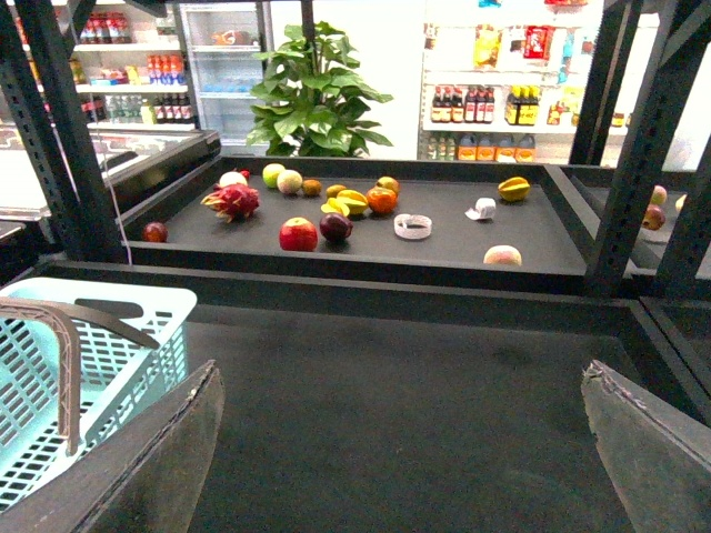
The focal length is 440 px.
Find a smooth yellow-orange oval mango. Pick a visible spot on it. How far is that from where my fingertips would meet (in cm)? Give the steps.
Where the fingertips would meet: at (390, 371), depth ~ 10.0 cm
Smooth yellow-orange oval mango: at (513, 189), depth ~ 133.0 cm
Forward = object depth - fingertip depth = 133.0 - 10.0 = 123.0 cm
Right of the fingertips ~ 46.8 cm
Down from the fingertips ~ -27.1 cm
Total distance = sqrt(forward**2 + right**2 + down**2) = sqrt(123.0**2 + 46.8**2 + (-27.1)**2) = 134.4 cm
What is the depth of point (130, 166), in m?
1.25
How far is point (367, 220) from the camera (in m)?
1.25
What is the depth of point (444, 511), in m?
0.53
